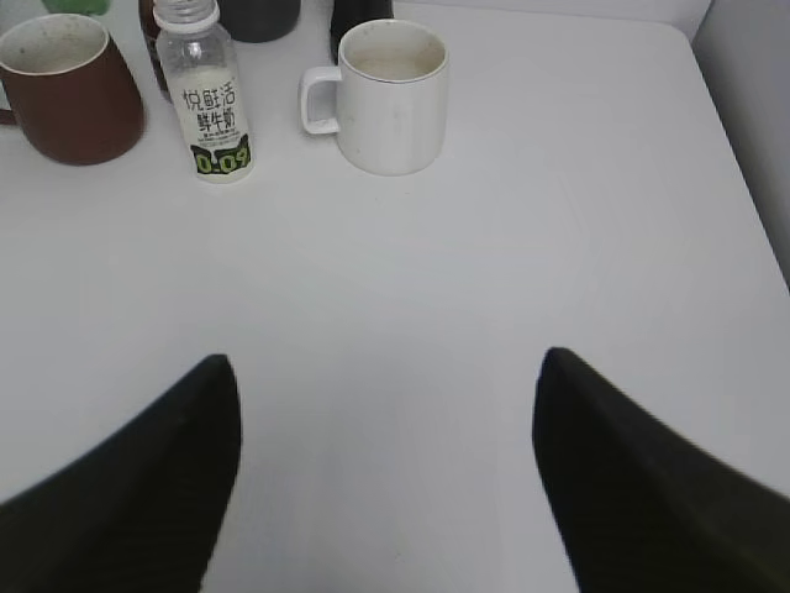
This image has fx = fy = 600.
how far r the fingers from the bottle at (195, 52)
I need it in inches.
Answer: roughly 13.3 inches
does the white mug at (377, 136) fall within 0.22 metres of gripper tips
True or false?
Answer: false
